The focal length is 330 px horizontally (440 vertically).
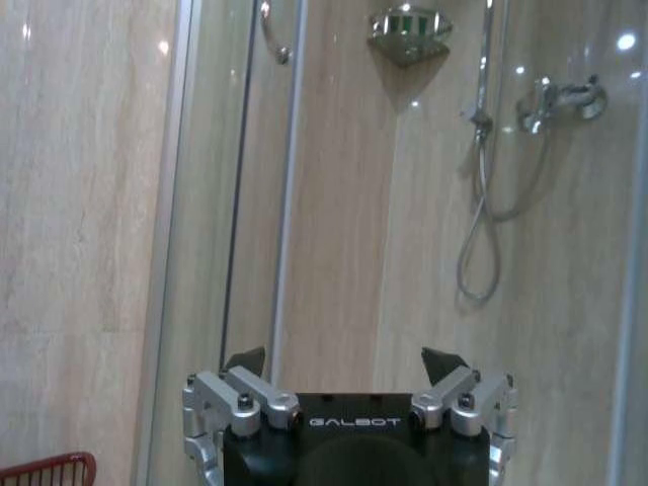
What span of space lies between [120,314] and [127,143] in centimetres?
30.4

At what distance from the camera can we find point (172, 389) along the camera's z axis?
0.812 meters

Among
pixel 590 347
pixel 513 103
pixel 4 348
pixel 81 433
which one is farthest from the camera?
pixel 513 103

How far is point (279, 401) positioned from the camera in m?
0.139

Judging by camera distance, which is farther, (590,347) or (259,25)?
(590,347)

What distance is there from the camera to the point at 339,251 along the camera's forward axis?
3.942 ft

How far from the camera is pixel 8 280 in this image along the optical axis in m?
0.659

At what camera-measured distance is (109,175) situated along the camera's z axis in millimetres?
752

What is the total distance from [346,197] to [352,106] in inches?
9.90

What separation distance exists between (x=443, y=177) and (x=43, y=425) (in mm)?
1226

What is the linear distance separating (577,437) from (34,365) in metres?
1.264

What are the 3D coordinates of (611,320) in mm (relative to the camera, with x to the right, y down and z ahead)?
(690, 135, 808)

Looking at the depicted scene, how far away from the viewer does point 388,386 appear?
1.208 meters

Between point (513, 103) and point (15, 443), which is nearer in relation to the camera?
point (15, 443)

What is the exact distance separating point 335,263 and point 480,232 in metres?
0.487

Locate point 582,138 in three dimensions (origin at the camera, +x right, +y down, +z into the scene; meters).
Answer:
(0.686, -0.221, 0.892)

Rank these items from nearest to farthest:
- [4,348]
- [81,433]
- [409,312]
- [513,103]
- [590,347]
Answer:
[4,348] → [81,433] → [590,347] → [513,103] → [409,312]

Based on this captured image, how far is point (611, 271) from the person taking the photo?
818 millimetres

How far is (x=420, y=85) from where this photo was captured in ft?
4.262

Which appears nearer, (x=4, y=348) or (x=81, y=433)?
(x=4, y=348)

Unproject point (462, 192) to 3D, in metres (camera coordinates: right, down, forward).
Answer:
(0.452, -0.138, 1.122)

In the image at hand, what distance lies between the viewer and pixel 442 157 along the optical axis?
119.3 cm

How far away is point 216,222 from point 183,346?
25.5 centimetres
